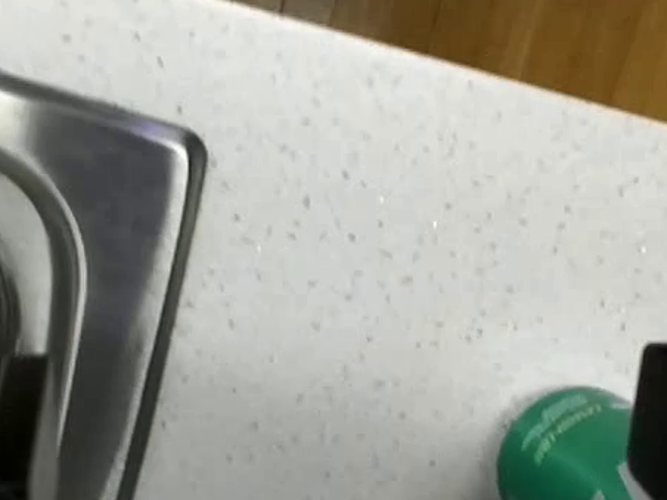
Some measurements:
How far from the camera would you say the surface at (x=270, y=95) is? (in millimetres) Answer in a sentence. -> The surface at (x=270, y=95) sits about 368 mm away.
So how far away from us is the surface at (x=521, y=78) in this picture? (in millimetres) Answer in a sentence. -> I'd estimate 1317 mm.
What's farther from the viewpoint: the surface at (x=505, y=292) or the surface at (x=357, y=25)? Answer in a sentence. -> The surface at (x=357, y=25) is more distant.
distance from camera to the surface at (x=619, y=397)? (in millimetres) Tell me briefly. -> About 420 mm.
